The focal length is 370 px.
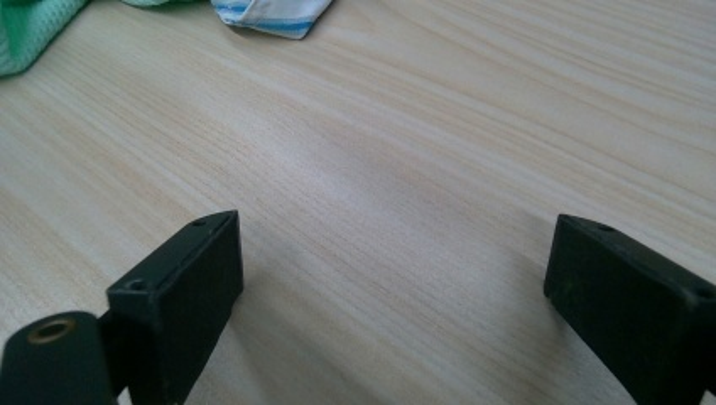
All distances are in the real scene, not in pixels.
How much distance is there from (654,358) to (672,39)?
0.500 feet

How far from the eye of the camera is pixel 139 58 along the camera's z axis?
145 millimetres

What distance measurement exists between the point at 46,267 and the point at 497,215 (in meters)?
0.134

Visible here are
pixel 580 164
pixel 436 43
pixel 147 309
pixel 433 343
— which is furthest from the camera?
pixel 436 43

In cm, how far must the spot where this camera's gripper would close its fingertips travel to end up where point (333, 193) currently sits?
1.9

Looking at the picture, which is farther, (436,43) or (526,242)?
(436,43)

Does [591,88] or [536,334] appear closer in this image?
[536,334]

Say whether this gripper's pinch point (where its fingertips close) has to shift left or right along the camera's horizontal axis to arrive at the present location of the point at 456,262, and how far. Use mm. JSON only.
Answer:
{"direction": "right", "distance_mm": 20}

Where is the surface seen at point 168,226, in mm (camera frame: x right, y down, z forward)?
(-57, 8, 111)

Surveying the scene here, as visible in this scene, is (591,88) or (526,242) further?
(591,88)

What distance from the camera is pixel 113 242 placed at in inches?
4.27

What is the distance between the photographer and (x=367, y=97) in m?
0.135

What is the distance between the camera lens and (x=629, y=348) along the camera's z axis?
0.216 feet

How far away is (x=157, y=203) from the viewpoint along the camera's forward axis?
115mm

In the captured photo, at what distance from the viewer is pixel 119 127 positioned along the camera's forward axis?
129 millimetres

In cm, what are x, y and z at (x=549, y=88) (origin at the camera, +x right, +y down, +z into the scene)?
(7.3, -4.3, 13.8)

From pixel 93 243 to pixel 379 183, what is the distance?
0.088m

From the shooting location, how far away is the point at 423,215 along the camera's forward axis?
113mm

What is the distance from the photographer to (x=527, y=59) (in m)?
0.145

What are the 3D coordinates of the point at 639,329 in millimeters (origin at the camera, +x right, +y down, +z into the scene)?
(49, 22, 64)

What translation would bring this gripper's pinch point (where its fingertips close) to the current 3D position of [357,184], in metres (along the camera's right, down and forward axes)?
(-0.009, -0.012, 0.005)

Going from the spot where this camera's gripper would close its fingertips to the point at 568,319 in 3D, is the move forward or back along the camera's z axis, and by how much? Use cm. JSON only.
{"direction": "back", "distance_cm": 3.0}

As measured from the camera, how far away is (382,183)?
118mm

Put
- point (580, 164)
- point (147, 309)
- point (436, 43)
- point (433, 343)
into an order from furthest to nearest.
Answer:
point (436, 43)
point (580, 164)
point (433, 343)
point (147, 309)

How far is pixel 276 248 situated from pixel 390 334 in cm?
4.0

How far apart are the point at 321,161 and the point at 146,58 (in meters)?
0.088
